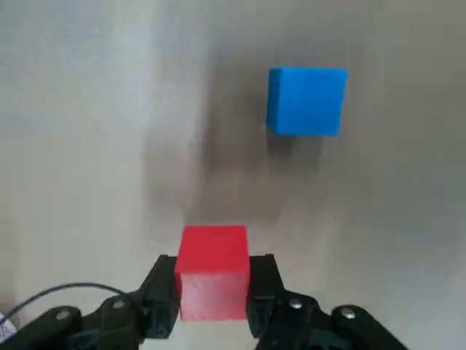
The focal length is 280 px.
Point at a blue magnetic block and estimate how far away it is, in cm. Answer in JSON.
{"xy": [304, 105], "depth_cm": 15.1}
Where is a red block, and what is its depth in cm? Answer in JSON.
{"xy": [212, 262], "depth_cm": 12.4}
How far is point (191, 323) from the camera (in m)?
0.246
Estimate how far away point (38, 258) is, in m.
0.215
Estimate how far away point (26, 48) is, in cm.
16.6
